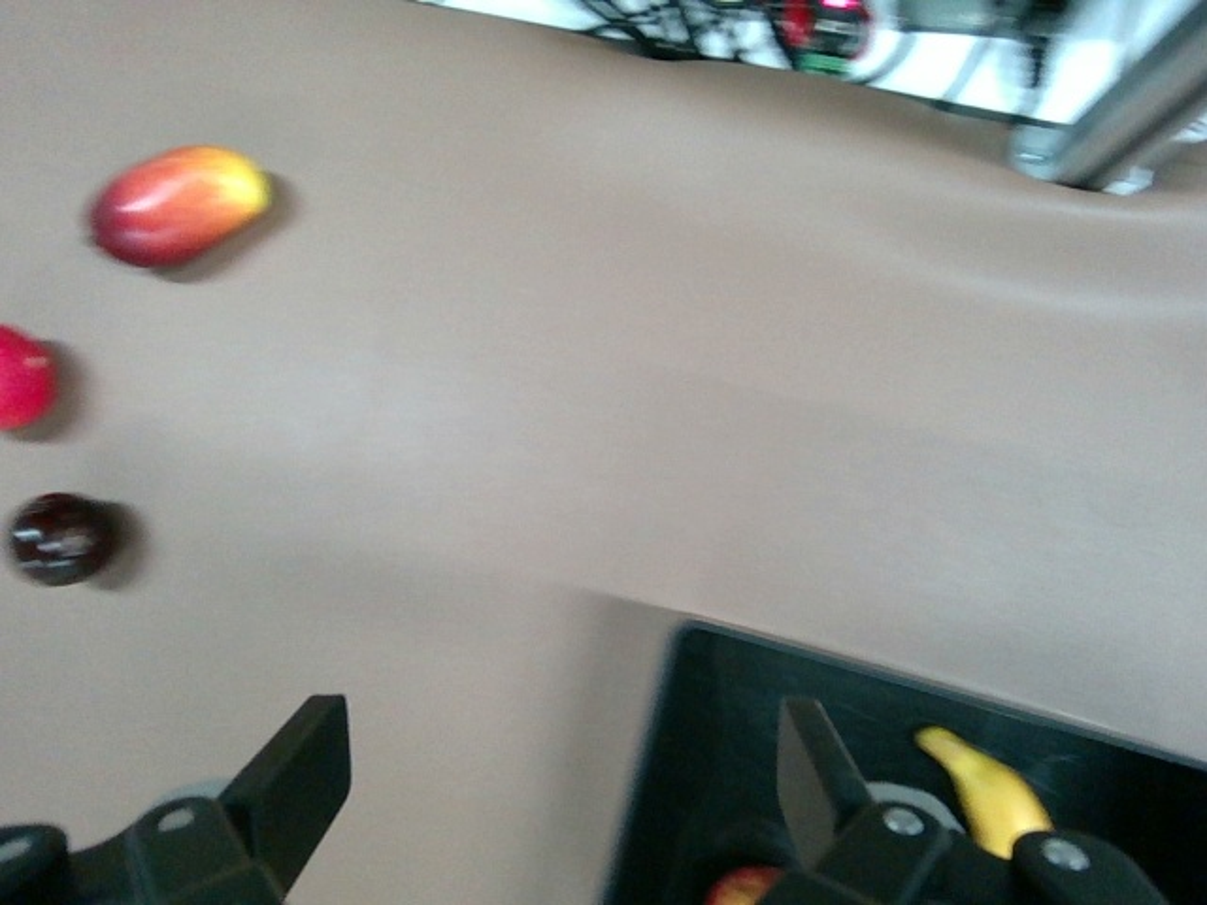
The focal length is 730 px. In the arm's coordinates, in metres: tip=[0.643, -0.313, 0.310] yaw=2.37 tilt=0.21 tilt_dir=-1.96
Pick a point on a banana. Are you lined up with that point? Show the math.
Banana: at (1004, 809)
Going straight down, the gripper lands at: (634, 608)
Gap right in the image ≈ 0.211 m
Gap up in the image ≈ -0.114 m
Image right, in the arm's axes = (cos(yaw), sin(yaw)) = (cos(2.37), sin(2.37)) = (-0.717, 0.697)
Image up, in the arm's axes = (-sin(yaw), cos(yaw)) = (-0.697, -0.717)
Move = gap right × image right + gap up × image up = 0.211 × (-0.717, 0.697) + (-0.114) × (-0.697, -0.717) = (-0.072, 0.229) m
Target = tip + move = (0.643, -0.313) + (-0.072, 0.229) = (0.571, -0.084) m
Distance to move = √((-0.072)² + 0.229²) = 0.240 m
Lined up (within 0.02 m)? 0.240 ≥ 0.02, so no
